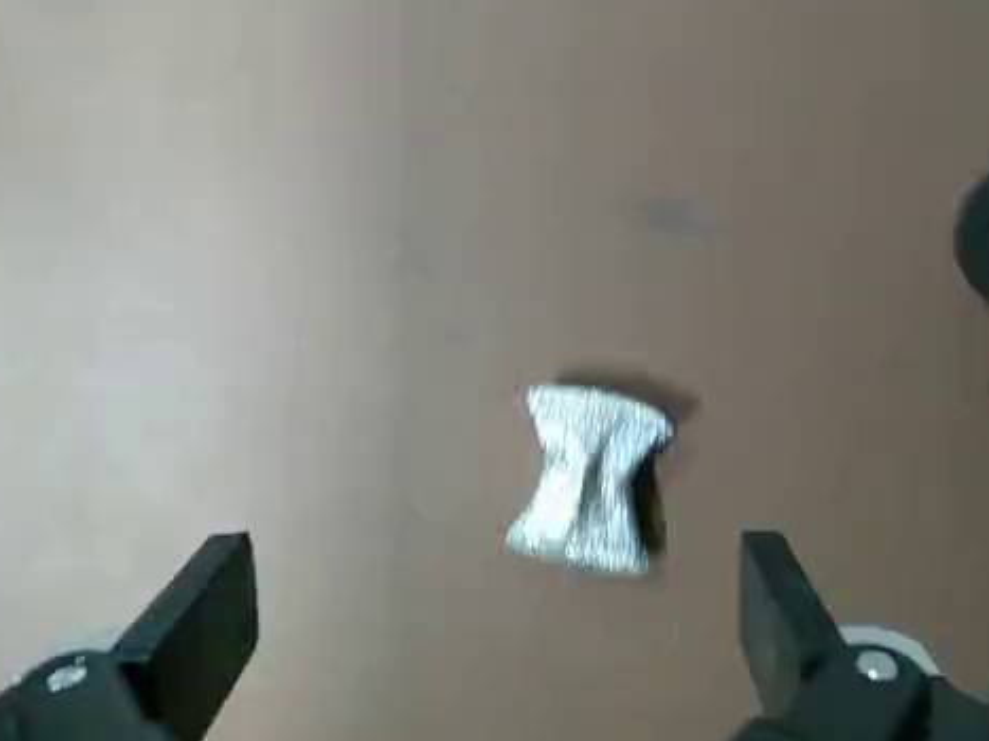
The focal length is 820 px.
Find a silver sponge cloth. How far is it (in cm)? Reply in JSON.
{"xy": [596, 430], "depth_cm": 52.3}
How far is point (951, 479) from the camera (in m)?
0.513
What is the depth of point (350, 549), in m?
0.556
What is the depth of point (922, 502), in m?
0.516
